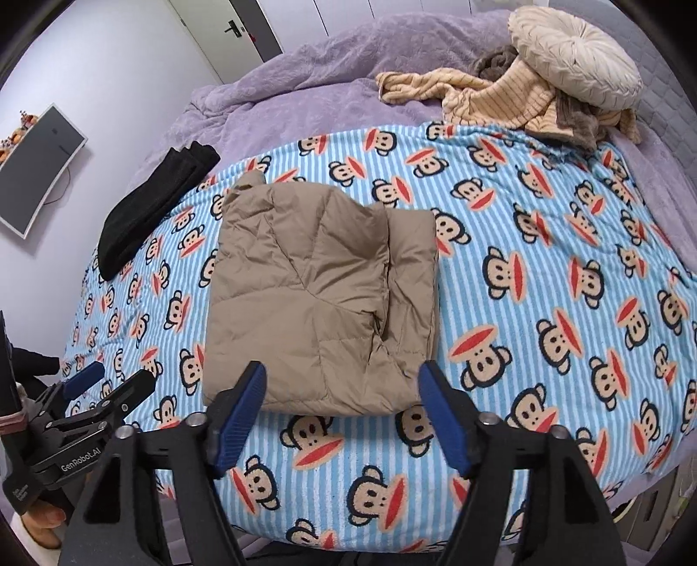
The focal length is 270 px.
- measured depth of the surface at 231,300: 30 cm.
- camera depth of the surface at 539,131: 36 cm.
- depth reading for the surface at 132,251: 57 cm.
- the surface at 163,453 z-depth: 6 cm.
